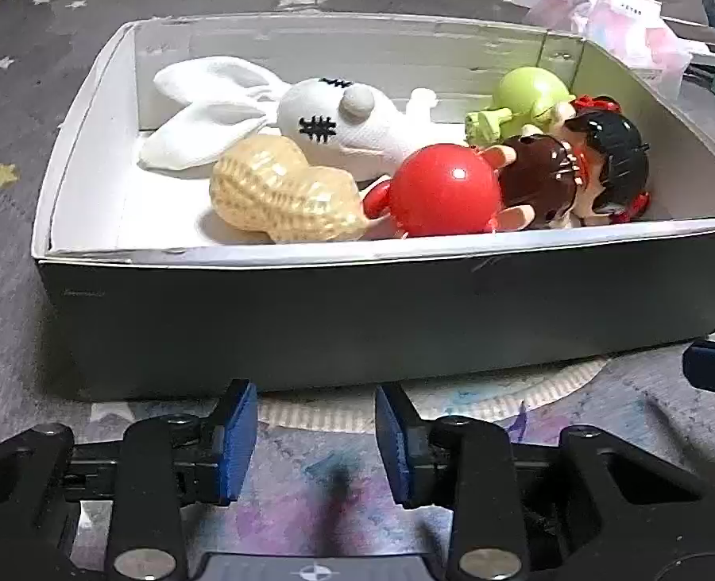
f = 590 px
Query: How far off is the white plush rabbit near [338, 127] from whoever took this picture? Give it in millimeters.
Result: 270 millimeters.
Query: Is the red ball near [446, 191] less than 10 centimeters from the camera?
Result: Nope.
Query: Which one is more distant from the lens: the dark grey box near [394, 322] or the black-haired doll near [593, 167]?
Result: The black-haired doll.
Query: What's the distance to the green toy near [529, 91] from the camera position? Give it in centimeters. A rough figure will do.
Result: 31 centimeters.
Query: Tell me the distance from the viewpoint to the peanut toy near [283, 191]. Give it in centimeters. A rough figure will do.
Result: 24 centimeters.
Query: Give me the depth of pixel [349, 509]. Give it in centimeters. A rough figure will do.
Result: 19 centimeters.
